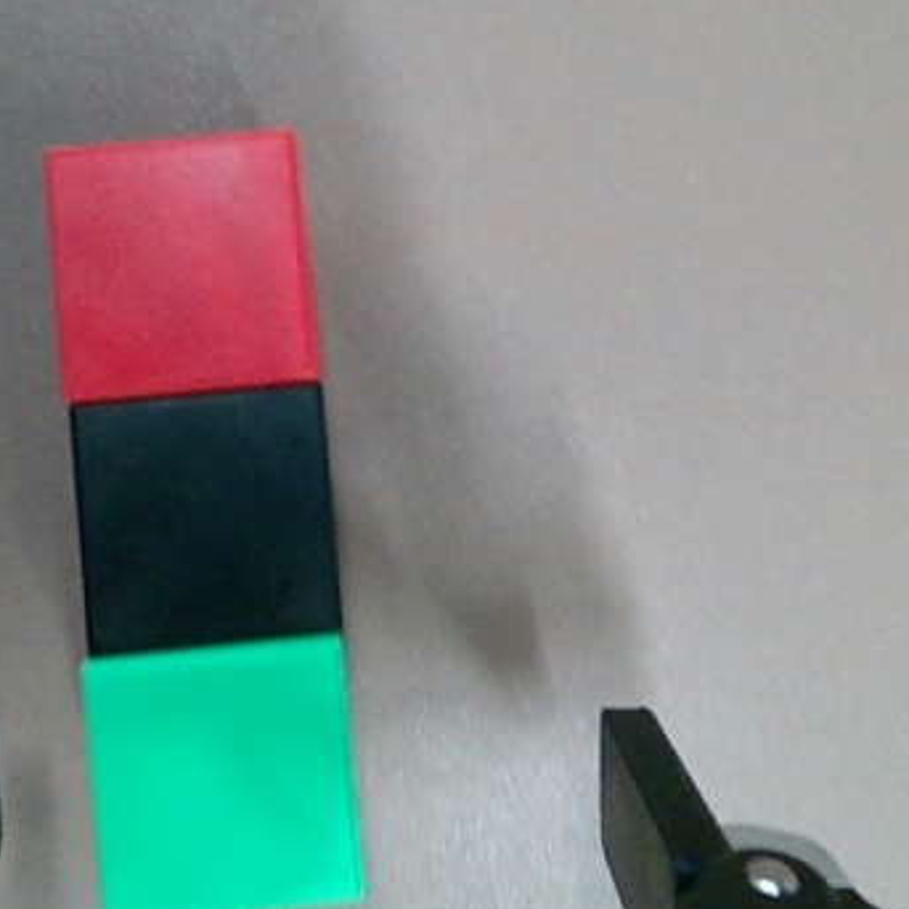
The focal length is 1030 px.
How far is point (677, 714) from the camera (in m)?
0.17
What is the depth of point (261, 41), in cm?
17.5
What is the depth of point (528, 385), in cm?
17.4
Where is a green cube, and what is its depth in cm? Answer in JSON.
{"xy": [221, 775], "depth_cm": 12.5}
